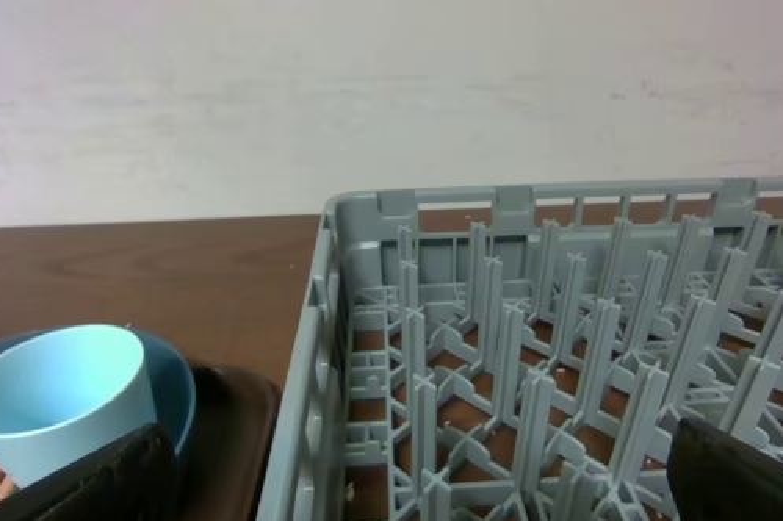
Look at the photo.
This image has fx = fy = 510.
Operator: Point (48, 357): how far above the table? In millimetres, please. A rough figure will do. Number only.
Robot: 83
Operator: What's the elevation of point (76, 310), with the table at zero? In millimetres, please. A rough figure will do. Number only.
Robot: 0
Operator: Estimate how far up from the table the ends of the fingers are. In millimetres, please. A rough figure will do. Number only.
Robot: 172
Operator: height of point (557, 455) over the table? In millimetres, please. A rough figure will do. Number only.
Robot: 17
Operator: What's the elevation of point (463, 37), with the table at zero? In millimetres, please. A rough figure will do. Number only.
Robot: 193
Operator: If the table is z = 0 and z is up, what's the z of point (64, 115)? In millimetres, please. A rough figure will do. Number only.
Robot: 126
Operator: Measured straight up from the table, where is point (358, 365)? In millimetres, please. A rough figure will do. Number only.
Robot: 17
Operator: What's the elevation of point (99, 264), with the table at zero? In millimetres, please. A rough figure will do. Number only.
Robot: 0
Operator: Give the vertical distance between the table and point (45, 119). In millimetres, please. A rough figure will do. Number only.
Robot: 123
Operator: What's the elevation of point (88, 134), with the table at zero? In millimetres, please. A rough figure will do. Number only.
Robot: 105
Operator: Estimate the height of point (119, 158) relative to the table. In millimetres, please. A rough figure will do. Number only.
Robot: 77
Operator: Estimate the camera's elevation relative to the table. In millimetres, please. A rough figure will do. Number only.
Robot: 251
